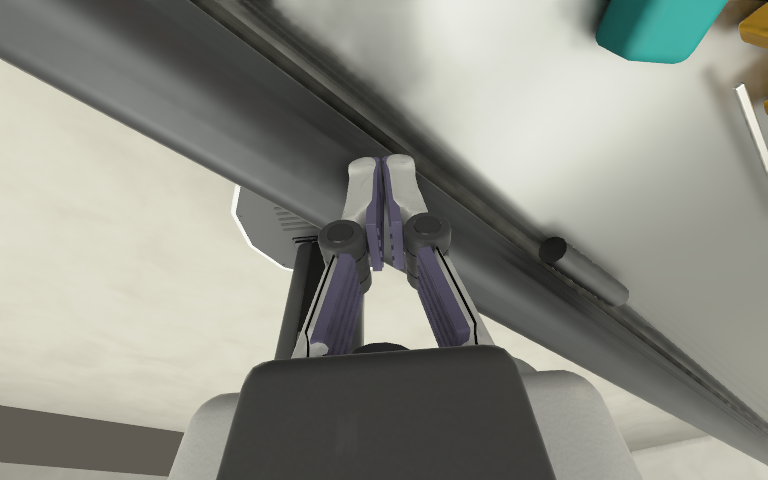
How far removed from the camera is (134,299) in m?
1.675

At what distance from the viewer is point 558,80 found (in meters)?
0.166

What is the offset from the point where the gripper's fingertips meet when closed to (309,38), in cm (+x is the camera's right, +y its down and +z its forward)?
(-3.5, -7.7, 1.5)

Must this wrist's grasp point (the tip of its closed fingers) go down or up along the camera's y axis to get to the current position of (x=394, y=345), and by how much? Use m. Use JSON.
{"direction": "down", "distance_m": 0.031}

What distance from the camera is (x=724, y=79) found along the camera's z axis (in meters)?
0.169

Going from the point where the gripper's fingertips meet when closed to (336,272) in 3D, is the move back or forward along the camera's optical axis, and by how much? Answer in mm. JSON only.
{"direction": "back", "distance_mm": 43}

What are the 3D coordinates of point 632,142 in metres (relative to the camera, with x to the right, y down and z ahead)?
(0.149, -0.058, 0.193)

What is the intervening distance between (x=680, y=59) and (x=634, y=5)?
3.0 cm

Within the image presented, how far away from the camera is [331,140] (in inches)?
5.78

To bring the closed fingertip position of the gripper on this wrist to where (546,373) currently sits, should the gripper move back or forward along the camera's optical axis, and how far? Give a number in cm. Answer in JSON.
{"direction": "back", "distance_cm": 8.0}

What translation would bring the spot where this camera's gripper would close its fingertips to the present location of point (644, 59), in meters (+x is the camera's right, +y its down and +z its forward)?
(0.108, -0.057, -0.002)

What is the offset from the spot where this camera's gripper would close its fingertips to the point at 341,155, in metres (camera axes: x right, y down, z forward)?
(-0.019, -0.021, 0.012)

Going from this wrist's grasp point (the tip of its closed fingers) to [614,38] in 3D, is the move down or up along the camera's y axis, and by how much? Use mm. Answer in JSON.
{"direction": "up", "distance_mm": 68}

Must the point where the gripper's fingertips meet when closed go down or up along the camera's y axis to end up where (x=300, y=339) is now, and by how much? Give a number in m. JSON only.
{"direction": "down", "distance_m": 0.044}

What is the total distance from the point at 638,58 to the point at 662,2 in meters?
0.019

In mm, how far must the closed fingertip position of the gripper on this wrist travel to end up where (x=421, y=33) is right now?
81

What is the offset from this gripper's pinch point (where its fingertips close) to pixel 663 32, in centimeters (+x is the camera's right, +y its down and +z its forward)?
(10.8, -6.3, -1.1)

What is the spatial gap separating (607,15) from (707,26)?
1.40 inches

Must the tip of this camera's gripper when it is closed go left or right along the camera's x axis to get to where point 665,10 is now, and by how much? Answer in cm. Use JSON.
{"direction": "right", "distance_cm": 10.5}

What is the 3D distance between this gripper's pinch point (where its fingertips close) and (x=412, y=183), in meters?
0.018
